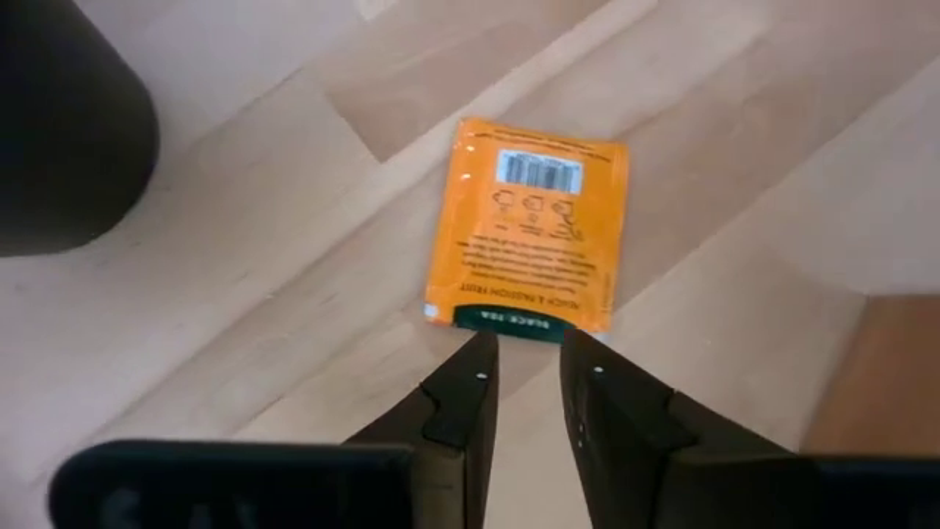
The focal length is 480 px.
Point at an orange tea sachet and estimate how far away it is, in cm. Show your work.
Pixel: (525, 227)
Endpoints: (512, 335), (547, 134)
Size in the image = √((547 - 512)² + (335 - 134)²) = 204 px
Physical size ≈ 7.3 cm
Distance = focal length · physical size / size in the image = 480 · 7.3 / 204 = 17.2 cm
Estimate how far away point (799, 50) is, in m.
0.183
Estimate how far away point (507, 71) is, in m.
0.177
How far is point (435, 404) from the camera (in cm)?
6.8
